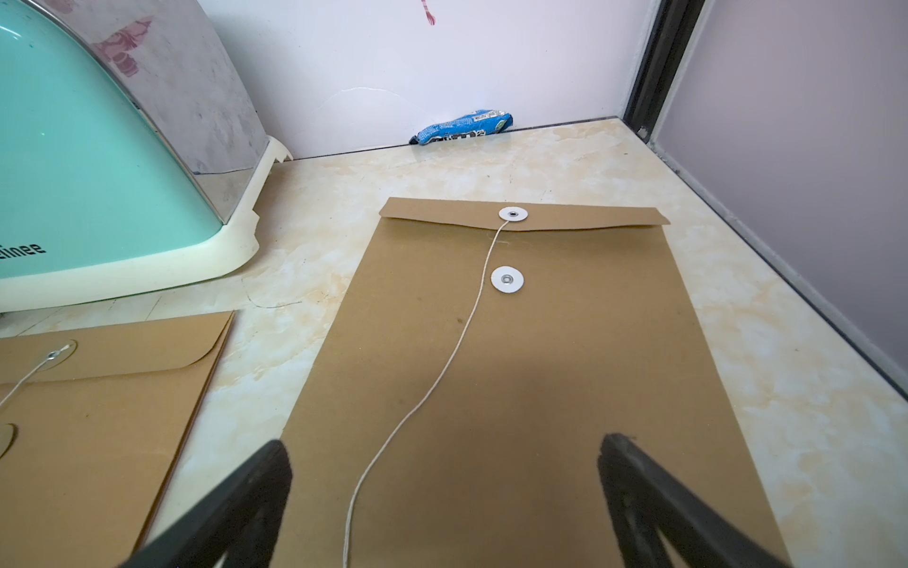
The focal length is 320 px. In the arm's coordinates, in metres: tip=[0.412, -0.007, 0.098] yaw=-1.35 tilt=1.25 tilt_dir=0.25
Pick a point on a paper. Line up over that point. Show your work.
Paper: pixel (102, 415)
Spot straight below the gripper: (458, 515)
Error right in the picture ≈ -0.226 m
Error up in the picture ≈ 0.050 m
Picture right, in the arm's axes = (cos(yaw), sin(yaw)) = (cos(-1.35), sin(-1.35)) = (0.219, -0.976)
Picture up, in the arm's axes = (-sin(yaw), cos(yaw)) = (0.976, 0.219)
Move = error right * picture right + error up * picture up = -0.226 * (0.219, -0.976) + 0.050 * (0.976, 0.219) = (-0.001, 0.232) m
Goal = tip + move = (0.412, -0.007) + (-0.001, 0.232) = (0.411, 0.225) m
Length of the move = sqrt((-0.001)^2 + 0.232^2) = 0.232 m
Lined up to begin with (within 0.02 m)? 0.232 >= 0.02, so no
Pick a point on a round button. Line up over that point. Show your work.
Round button: pixel (506, 275)
Spot straight below the gripper: (458, 515)
Error right in the picture ≈ 0.042 m
Error up in the picture ≈ 0.143 m
Picture right, in the arm's axes = (cos(yaw), sin(yaw)) = (cos(-1.35), sin(-1.35)) = (0.219, -0.976)
Picture up, in the arm's axes = (-sin(yaw), cos(yaw)) = (0.976, 0.219)
Move = error right * picture right + error up * picture up = 0.042 * (0.219, -0.976) + 0.143 * (0.976, 0.219) = (0.149, -0.010) m
Goal = tip + move = (0.412, -0.007) + (0.149, -0.010) = (0.561, -0.017) m
Length of the move = sqrt(0.149^2 + (-0.010)^2) = 0.149 m
Lined up to begin with (within 0.02 m)? 0.149 >= 0.02, so no
